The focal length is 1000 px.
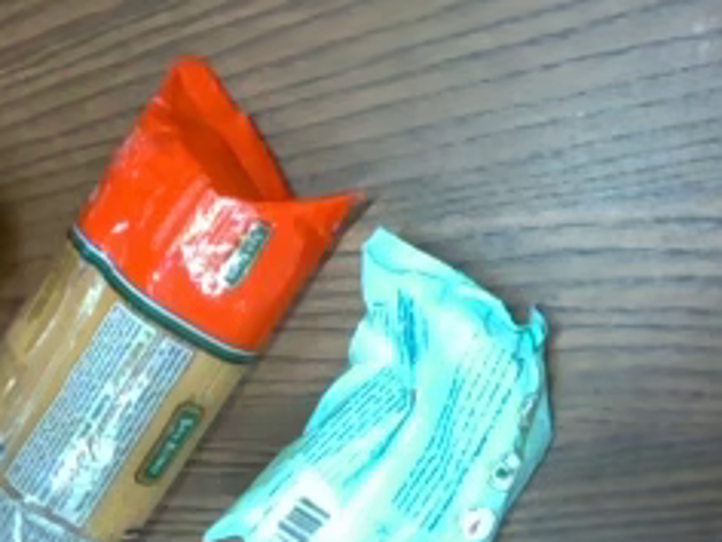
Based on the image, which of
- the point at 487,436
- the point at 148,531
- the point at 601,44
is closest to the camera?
the point at 487,436

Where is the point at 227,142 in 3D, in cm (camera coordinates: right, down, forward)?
(-4.7, -4.5, 34.2)

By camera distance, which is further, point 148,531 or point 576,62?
point 148,531

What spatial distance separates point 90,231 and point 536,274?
0.148 meters

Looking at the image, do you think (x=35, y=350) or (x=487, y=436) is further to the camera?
(x=35, y=350)

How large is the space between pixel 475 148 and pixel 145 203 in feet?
0.362

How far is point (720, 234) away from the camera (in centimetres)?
31.6

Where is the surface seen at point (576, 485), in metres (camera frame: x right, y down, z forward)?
(0.065, 0.066, 0.324)

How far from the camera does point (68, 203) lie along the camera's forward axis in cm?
37.1

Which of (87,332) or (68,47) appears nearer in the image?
(87,332)

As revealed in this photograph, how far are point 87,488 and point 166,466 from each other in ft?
0.091

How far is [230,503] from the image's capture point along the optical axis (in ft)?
1.155

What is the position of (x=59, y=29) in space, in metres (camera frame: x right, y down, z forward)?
(-0.119, -0.095, 0.375)

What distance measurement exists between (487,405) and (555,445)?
0.035m

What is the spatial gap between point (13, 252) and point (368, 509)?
0.565 ft

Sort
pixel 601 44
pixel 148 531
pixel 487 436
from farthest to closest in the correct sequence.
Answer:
1. pixel 148 531
2. pixel 601 44
3. pixel 487 436

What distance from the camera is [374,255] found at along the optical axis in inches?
12.45

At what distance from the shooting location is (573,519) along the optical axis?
324 mm

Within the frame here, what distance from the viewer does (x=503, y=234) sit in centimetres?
33.1

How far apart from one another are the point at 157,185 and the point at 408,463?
0.390ft

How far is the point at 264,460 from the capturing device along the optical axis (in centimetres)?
34.9

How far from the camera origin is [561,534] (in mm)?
324

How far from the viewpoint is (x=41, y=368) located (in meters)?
0.330
